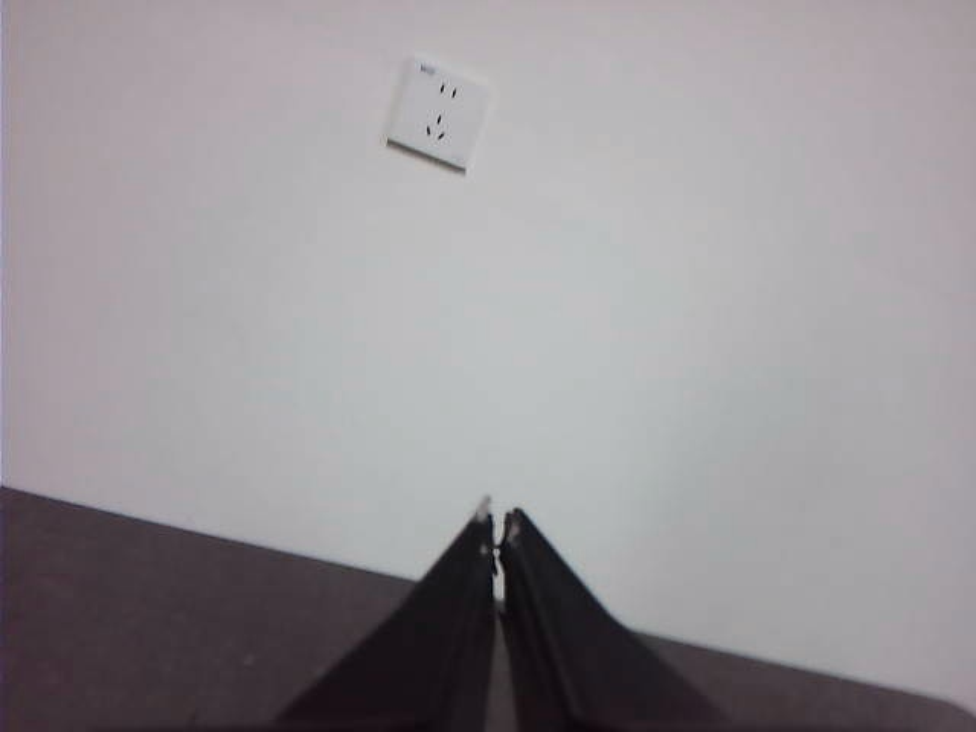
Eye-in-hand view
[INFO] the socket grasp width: 9.1 cm
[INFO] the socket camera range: 70.5 cm
